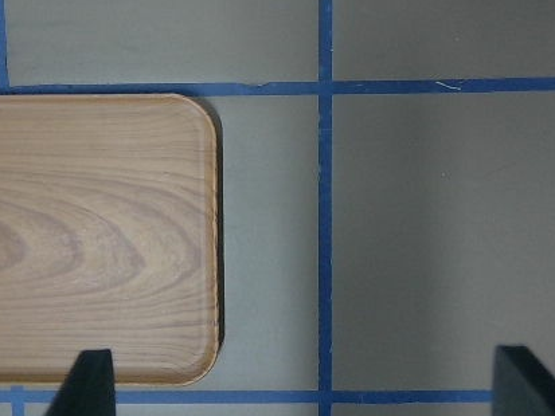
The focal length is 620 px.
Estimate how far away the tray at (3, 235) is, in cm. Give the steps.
True size ≈ 22.4 cm
Opposite edges: (18, 97), (18, 381)
Size in the image = 381 − 97 = 284 px
Depth = focal length × true size ÷ size in the image = 620 × 22.4 ÷ 284 = 48.9 cm
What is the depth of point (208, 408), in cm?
49.0
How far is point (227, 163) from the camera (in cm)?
47.3
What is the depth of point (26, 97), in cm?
47.3
